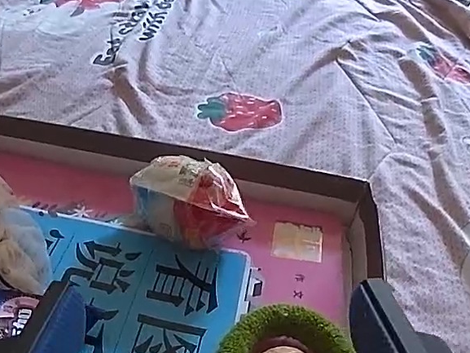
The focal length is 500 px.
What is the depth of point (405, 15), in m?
0.60
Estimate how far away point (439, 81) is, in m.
0.50
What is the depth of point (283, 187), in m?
0.34
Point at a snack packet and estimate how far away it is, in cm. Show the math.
Pixel: (186, 200)
Edge pixels: (161, 156), (213, 244)
Span in pixels = √((213 - 161)² + (244 - 156)²) = 102 px
Physical span ≈ 5.9 cm
Depth = focal length × physical span / span in pixels = 500 × 5.9 / 102 = 28.9 cm
